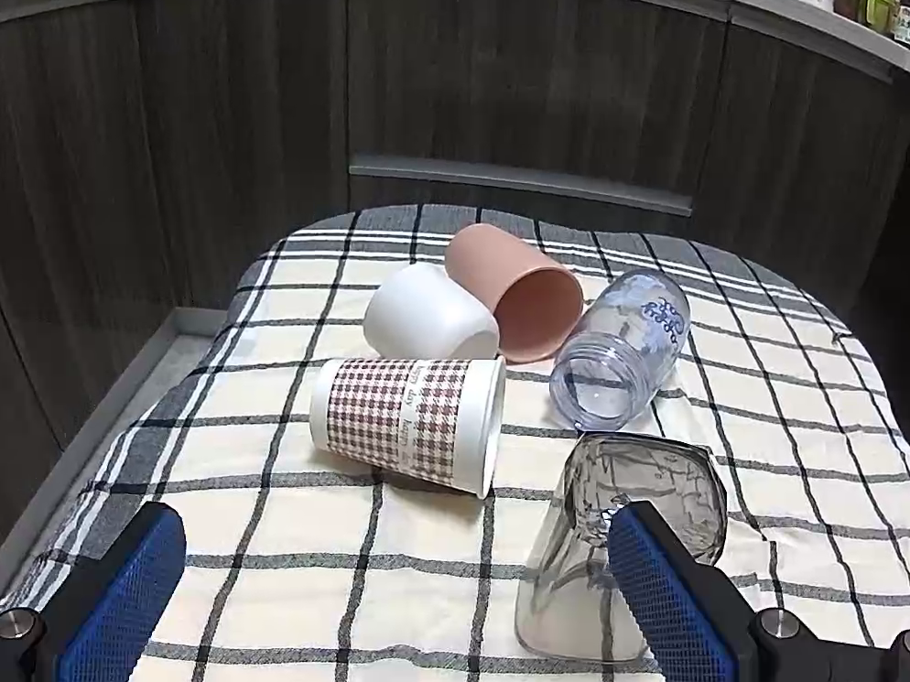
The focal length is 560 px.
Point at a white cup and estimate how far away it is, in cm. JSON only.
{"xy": [420, 316], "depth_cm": 33.1}
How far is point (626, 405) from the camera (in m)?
0.305
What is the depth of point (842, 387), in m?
0.369
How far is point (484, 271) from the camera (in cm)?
37.9
